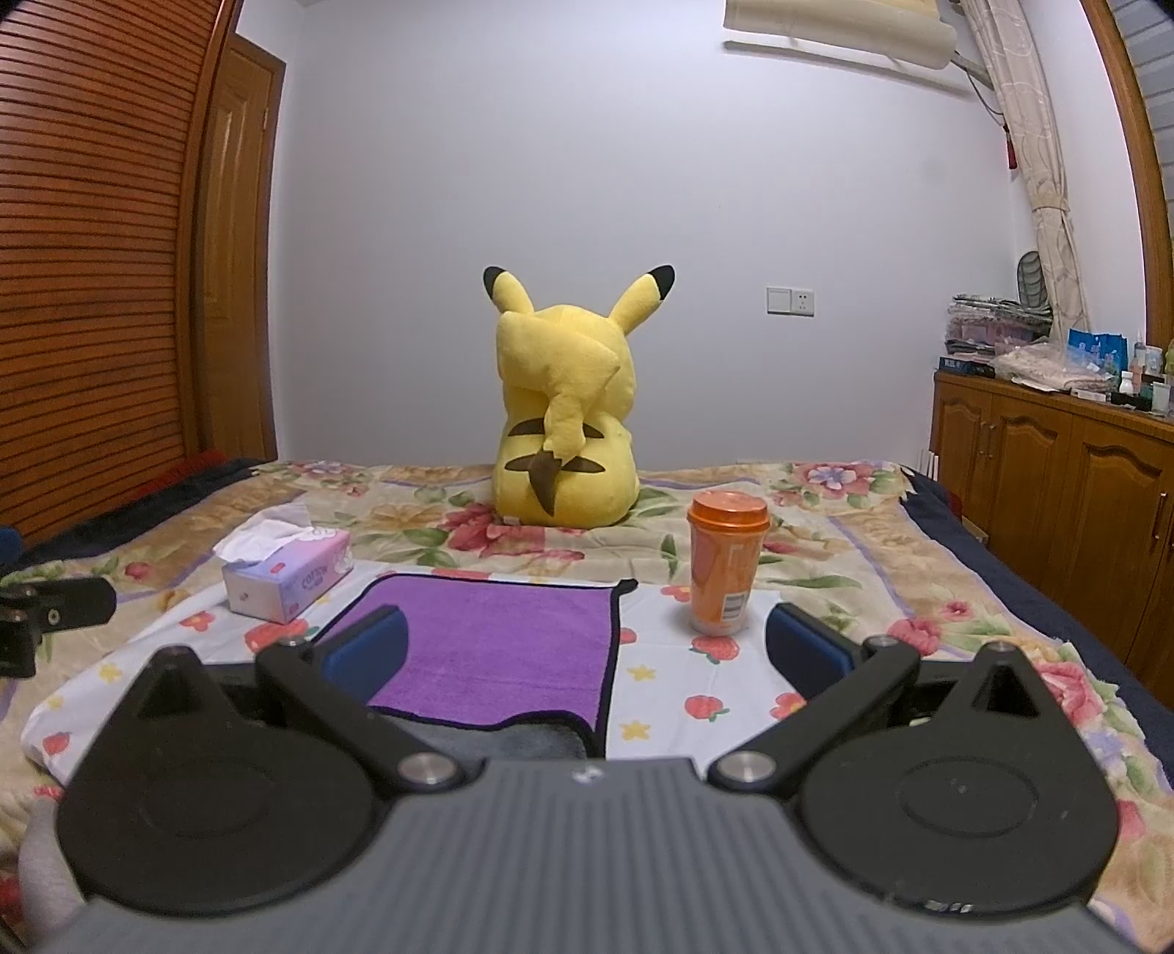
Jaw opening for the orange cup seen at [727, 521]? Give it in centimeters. 6.4 cm.
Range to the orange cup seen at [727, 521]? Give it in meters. 0.486 m.
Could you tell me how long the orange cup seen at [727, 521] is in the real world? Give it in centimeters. 14.4 cm.
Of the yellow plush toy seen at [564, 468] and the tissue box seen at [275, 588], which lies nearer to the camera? The tissue box.
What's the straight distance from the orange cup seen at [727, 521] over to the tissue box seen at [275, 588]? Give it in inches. 18.0 in.
